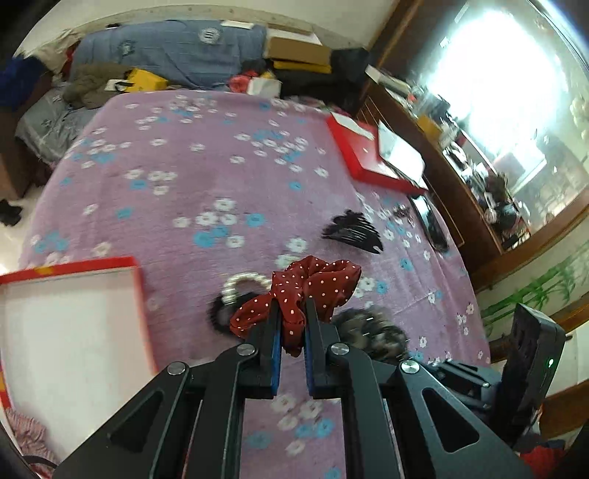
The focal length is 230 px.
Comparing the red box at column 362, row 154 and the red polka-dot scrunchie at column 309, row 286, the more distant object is the red box.
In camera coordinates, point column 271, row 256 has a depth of 295 millimetres.
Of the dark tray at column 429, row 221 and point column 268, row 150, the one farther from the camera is the dark tray at column 429, row 221.
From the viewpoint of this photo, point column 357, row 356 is 73 millimetres away.
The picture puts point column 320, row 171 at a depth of 423 millimetres.
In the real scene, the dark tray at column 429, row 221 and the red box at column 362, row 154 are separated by 227 millimetres, point to point.
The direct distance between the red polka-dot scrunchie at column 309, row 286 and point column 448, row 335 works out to 383 millimetres.
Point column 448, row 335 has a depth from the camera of 335 millimetres.
